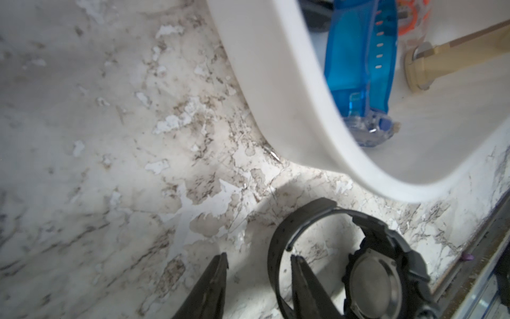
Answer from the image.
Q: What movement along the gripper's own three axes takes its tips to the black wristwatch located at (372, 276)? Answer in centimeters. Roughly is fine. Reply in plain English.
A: I can touch the black wristwatch located at (372, 276) with my fingertips by moving 7 centimetres right, 2 centimetres down and 1 centimetre forward.
